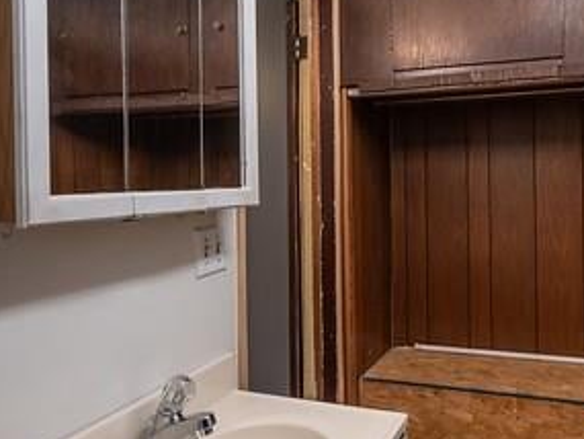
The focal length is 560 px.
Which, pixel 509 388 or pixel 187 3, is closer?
pixel 187 3

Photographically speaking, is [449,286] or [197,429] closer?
[197,429]

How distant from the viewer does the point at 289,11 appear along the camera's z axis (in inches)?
80.5

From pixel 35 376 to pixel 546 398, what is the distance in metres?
1.55

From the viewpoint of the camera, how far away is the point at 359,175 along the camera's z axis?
212cm

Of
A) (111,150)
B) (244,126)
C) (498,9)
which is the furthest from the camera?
(498,9)

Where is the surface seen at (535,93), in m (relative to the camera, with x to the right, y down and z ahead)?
(0.89, -0.46, 1.92)

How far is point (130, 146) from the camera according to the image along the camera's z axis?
1.08 m

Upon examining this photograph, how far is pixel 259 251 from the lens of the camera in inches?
88.2

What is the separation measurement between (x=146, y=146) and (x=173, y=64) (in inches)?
7.7

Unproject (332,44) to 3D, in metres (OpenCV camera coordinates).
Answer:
(0.15, -0.64, 2.00)

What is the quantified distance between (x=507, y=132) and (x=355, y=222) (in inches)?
29.1

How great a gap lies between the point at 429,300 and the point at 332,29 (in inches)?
46.7

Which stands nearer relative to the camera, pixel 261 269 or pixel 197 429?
pixel 197 429

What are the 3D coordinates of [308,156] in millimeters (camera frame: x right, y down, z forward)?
(67, -224, 1991)

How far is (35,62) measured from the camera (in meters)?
0.90

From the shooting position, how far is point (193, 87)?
1253 mm

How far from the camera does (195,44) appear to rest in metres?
1.25

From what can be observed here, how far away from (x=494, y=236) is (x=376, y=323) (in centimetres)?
60

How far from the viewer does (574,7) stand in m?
1.67

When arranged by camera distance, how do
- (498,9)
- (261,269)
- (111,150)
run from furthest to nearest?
(261,269) → (498,9) → (111,150)

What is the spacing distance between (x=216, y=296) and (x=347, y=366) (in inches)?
30.9

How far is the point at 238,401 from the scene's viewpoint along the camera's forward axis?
1427 millimetres
